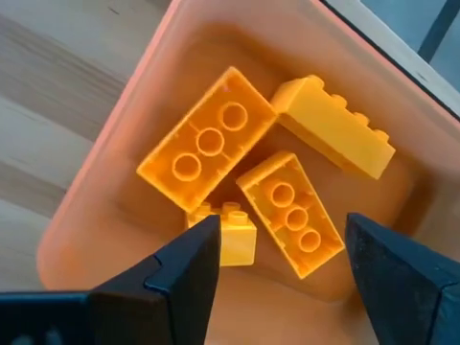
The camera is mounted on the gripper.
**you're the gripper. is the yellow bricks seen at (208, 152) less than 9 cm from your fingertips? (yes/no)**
yes

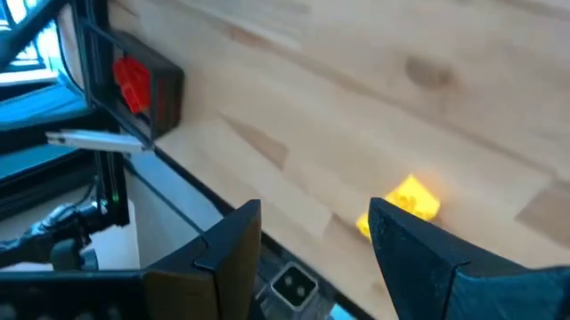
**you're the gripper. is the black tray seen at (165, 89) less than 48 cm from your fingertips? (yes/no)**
yes

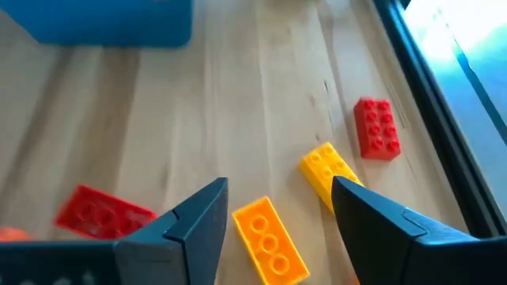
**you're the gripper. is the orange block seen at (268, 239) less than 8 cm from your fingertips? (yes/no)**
no

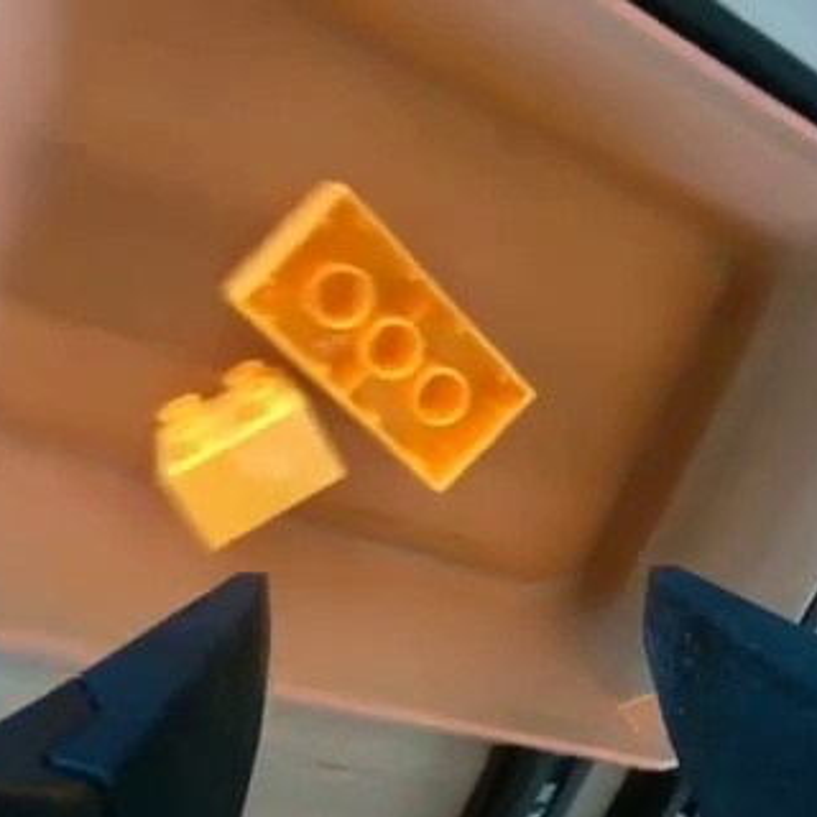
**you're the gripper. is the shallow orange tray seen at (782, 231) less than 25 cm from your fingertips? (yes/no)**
yes

